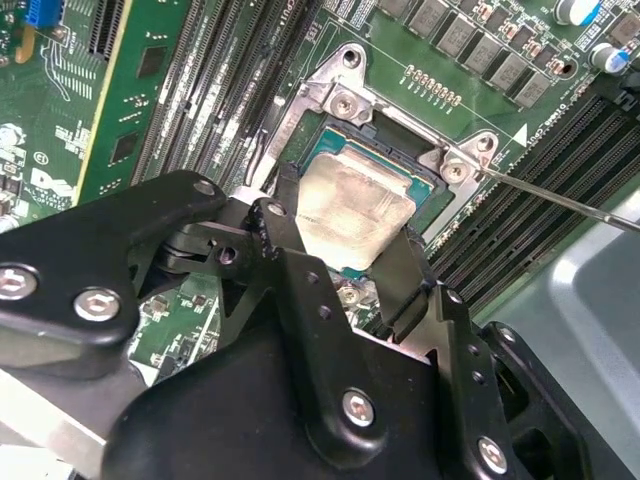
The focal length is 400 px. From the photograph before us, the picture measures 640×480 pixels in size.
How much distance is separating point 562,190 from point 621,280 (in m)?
0.039

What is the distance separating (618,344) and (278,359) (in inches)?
5.09

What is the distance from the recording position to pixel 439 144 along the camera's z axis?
0.134 metres

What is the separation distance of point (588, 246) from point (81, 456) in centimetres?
18.0

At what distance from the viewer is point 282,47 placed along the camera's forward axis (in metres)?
0.123

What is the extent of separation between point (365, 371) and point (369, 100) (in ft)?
0.293

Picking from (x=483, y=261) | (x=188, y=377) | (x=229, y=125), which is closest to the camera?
(x=188, y=377)

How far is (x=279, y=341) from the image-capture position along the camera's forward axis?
0.075 metres

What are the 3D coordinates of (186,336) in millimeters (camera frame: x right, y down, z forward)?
(-68, 50, 203)

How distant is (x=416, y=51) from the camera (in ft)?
0.404

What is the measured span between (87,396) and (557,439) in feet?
0.308

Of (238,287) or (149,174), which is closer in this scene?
(238,287)

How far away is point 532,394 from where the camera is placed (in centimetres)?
9.5

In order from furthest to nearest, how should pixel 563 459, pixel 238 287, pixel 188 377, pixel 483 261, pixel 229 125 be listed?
pixel 483 261, pixel 229 125, pixel 238 287, pixel 563 459, pixel 188 377

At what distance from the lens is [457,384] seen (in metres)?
0.080

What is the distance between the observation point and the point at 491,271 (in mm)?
171

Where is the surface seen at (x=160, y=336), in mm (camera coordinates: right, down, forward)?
(-81, 51, 204)

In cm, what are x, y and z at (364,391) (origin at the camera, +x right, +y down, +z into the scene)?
(0.8, 2.5, 6.5)

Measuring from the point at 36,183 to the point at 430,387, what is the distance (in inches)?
6.32

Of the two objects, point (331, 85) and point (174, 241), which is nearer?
point (174, 241)

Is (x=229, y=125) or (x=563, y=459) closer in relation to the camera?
(x=563, y=459)

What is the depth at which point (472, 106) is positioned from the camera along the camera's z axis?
13.2 cm

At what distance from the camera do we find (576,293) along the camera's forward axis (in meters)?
0.158
